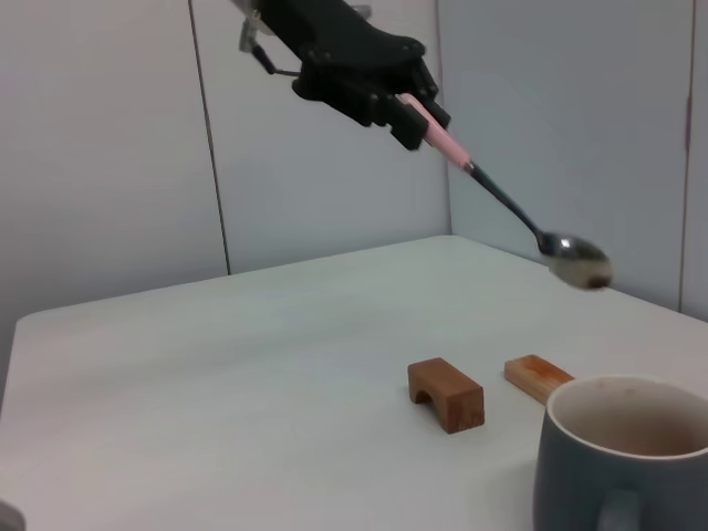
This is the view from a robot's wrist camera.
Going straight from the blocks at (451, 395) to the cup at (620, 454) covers 185 mm.
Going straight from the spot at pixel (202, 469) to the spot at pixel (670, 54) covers 518 mm.
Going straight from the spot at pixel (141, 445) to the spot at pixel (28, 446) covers 86 mm.
